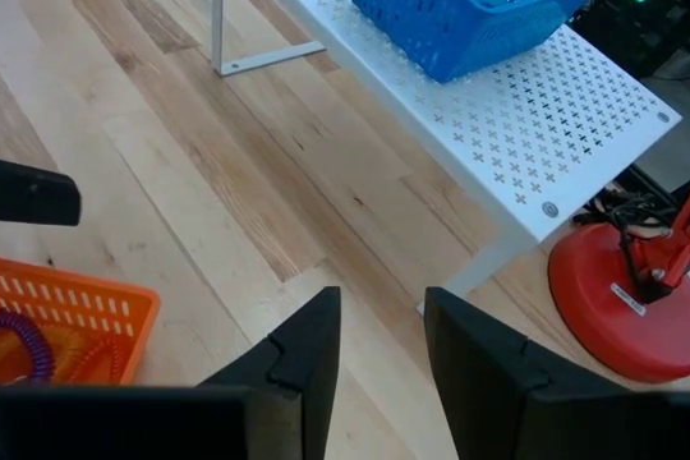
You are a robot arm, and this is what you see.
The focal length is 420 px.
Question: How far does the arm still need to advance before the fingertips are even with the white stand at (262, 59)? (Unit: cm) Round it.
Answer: ~38 centimetres

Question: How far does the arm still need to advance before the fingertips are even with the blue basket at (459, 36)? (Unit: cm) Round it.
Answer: ~15 centimetres

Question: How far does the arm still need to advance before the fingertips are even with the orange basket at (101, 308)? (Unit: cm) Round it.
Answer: ~11 centimetres

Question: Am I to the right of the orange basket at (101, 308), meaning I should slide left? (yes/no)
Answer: yes

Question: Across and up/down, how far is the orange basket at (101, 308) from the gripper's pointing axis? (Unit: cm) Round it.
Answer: left: 15 centimetres, down: 7 centimetres

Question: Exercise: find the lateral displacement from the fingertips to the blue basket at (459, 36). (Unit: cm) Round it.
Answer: right: 5 centimetres

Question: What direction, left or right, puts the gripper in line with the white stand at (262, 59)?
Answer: left

